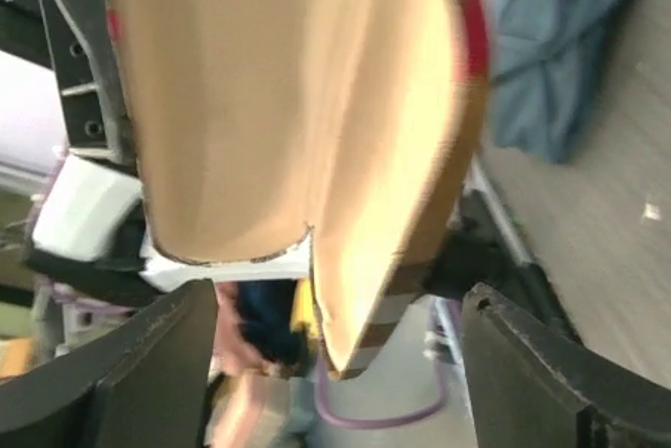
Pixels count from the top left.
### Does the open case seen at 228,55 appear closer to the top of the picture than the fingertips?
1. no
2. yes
2

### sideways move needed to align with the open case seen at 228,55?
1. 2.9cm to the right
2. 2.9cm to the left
2

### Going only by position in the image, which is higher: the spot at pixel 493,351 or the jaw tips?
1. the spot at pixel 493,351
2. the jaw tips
2

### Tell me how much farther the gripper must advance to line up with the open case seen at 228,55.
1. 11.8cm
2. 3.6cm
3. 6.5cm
3

